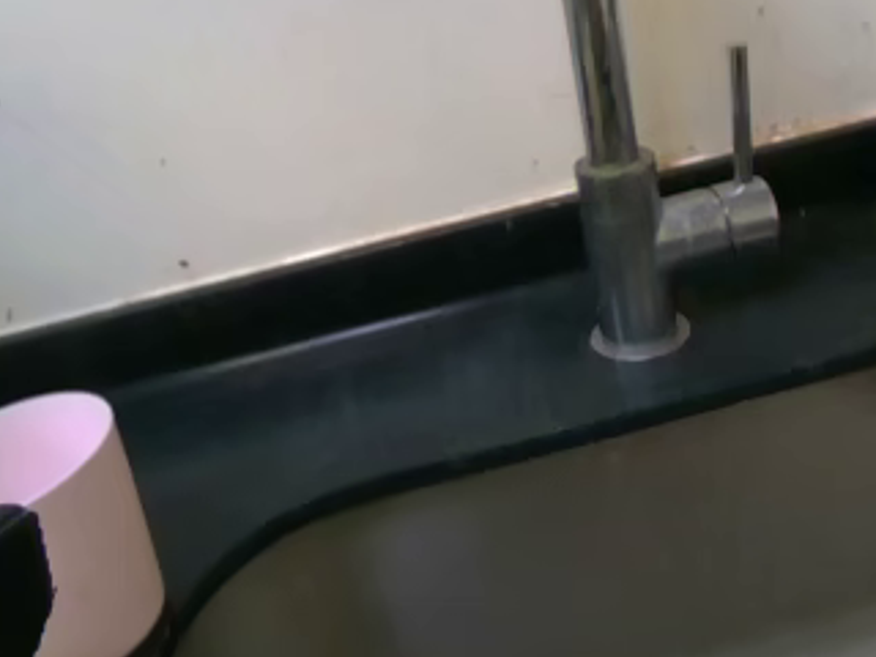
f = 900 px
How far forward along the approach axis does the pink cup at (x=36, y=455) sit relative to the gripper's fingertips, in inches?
7.4 inches.
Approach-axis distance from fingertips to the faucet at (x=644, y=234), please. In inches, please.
12.1 inches.
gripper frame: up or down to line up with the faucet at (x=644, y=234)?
Down.
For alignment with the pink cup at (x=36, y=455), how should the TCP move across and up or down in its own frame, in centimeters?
Left by 17.1 centimeters and down by 14.8 centimeters.
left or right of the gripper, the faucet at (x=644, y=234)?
Right.
